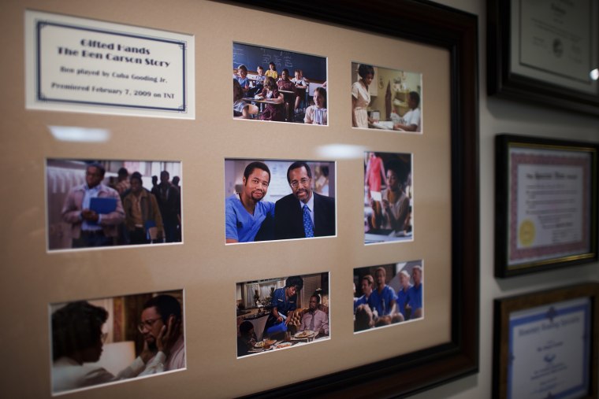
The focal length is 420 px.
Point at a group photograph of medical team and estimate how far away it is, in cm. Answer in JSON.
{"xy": [388, 294], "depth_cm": 64.2}
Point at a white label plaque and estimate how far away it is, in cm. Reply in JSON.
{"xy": [107, 68], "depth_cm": 46.2}
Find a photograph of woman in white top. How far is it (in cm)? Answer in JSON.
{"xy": [362, 96], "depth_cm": 60.6}
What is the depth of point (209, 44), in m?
0.505
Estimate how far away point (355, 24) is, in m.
0.594
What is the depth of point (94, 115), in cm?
45.4
